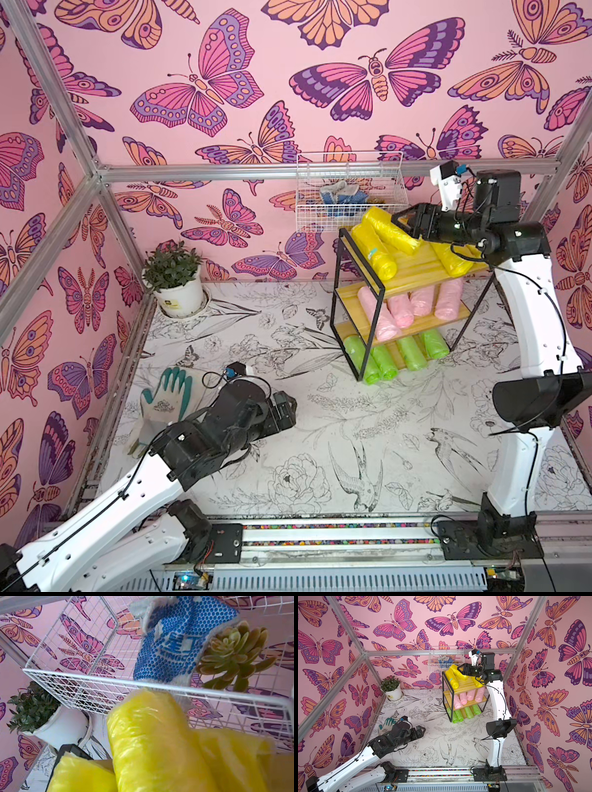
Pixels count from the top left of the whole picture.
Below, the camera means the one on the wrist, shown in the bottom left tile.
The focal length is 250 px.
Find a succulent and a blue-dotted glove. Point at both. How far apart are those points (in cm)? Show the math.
Succulent: pixel (235, 658), depth ≈ 20.9 cm
Blue-dotted glove: pixel (179, 642), depth ≈ 26.5 cm
Difference in the image plane ≈ 4.2 cm
Depth difference = 26.5 − 20.9 = 5.6 cm
Distance = √(difference in the image plane² + depth difference²) = √(4.2² + 5.6²) = 7.0 cm
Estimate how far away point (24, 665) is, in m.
0.812
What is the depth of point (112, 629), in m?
0.478
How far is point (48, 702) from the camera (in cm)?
66.5
